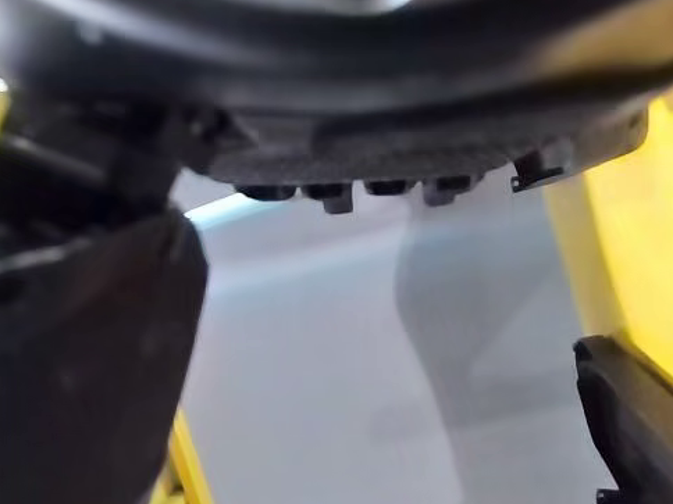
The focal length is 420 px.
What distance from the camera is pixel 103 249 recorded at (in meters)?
0.046

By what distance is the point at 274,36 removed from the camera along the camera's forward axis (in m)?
0.049

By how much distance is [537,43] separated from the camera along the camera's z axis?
2.04 inches

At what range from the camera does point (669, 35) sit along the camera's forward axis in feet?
0.181

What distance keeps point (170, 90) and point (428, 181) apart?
57mm

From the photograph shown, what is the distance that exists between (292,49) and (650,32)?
0.043m

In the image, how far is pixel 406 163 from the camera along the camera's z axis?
72mm

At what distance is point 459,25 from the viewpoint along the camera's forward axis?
0.168 feet

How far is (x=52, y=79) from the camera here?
0.049 metres

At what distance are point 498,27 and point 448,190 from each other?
47 millimetres

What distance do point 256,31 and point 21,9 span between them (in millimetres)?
25

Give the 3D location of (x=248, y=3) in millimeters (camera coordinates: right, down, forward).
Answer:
(-10, -28, 48)

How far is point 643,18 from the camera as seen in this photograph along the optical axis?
53 millimetres

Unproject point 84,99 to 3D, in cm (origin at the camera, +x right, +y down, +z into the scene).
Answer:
(-3.1, -1.9, 5.1)

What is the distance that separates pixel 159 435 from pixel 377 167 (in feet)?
0.190

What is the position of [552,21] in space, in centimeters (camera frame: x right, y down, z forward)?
(2.5, -2.6, 5.1)

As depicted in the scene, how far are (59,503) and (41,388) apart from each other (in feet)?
0.053

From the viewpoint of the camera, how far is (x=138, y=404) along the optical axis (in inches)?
2.27
